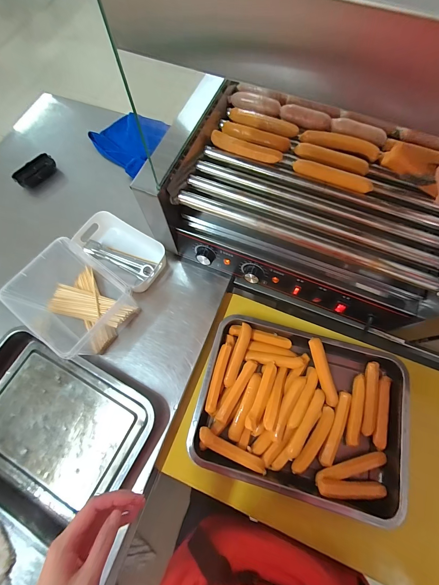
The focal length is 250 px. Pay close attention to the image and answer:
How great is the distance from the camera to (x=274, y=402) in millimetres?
502

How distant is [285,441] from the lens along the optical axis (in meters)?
0.491

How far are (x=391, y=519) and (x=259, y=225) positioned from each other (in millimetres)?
561

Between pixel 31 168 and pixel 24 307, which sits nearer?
pixel 24 307

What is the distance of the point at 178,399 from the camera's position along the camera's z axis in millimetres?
514

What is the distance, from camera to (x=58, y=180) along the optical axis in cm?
74.6

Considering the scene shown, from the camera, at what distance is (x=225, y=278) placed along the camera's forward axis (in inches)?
23.87

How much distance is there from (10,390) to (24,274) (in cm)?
24.6

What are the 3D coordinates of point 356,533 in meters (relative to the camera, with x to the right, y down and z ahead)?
(0.276, 0.484, 0.507)

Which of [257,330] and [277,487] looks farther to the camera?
[257,330]

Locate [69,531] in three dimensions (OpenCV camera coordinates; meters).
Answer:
(-0.143, 0.229, 0.241)

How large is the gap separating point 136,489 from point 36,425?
0.764 ft

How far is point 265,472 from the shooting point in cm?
47.4

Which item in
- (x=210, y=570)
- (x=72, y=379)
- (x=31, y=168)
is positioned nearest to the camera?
(x=210, y=570)

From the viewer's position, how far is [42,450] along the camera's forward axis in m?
0.480

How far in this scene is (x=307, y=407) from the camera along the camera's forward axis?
0.508m

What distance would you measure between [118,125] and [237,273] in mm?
623

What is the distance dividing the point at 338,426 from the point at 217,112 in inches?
26.93

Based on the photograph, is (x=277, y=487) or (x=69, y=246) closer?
(x=277, y=487)

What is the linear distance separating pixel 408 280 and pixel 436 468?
0.419 m

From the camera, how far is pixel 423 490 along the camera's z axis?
518 millimetres

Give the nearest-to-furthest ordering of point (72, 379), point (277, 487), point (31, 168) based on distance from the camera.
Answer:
point (277, 487) < point (72, 379) < point (31, 168)

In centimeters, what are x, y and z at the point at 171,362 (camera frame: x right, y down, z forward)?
(-10.3, 15.2, 54.9)
